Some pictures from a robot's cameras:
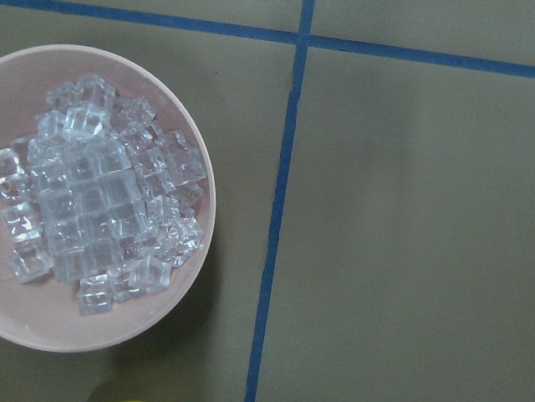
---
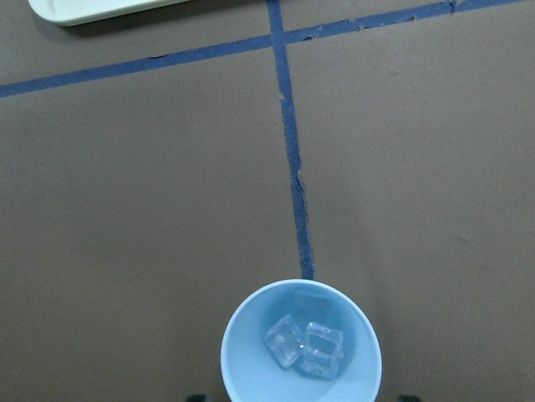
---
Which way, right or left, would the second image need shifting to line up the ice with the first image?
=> Left.
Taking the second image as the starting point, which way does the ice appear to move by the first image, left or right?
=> Left.
